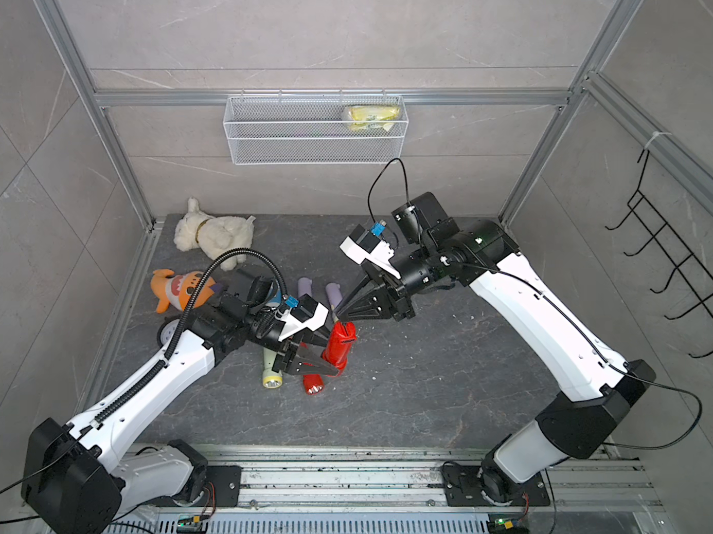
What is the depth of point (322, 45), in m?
0.854
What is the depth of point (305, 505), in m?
0.738
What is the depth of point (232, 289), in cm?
59.3
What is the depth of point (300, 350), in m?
0.589
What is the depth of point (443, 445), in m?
0.803
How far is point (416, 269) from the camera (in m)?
0.551
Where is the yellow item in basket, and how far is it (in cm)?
(363, 116), 86.4 cm
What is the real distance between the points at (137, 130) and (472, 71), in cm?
87.5
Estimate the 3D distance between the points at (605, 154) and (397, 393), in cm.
73.4
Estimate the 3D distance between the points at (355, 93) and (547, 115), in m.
0.529
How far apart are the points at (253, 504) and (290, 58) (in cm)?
95.5
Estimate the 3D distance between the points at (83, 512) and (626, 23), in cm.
125.4
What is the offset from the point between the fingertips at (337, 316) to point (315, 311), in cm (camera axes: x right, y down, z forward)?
-3.4, -1.1, -1.4
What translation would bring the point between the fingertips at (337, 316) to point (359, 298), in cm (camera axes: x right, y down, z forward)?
3.0, -3.0, -2.3
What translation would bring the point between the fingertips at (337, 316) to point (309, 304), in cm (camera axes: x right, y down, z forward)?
-4.2, -2.1, -1.2
